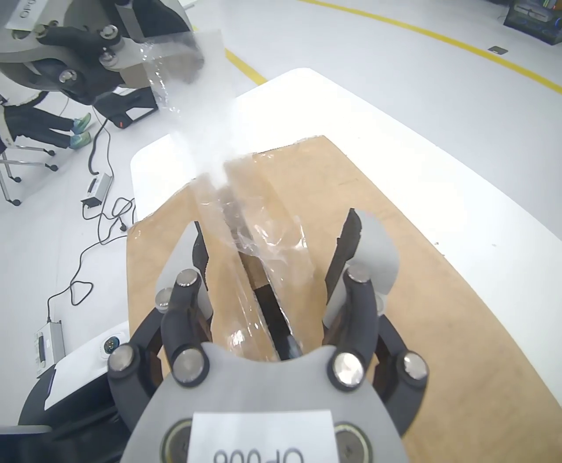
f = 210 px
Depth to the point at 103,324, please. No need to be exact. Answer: 39 in
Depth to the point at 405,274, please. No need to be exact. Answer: 5 in
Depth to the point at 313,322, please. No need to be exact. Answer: 5 in
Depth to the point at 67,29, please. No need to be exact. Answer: 4 in
